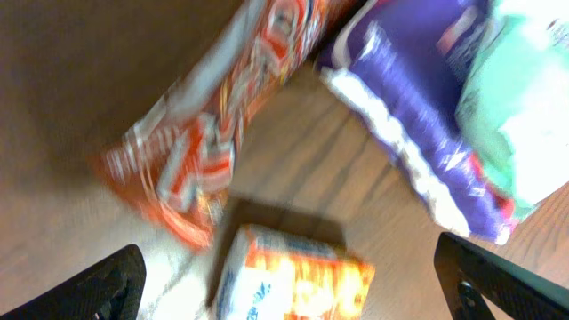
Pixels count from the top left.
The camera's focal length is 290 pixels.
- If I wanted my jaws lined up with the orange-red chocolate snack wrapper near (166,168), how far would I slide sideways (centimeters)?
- Left 4.0 centimeters.
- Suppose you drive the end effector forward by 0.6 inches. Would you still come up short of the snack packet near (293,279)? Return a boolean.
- True
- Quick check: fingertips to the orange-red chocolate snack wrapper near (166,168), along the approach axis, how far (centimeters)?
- Around 1.9 centimeters.
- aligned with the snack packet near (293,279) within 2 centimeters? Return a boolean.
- False
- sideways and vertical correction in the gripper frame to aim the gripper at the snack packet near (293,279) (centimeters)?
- Right 0.6 centimeters and down 3.6 centimeters.
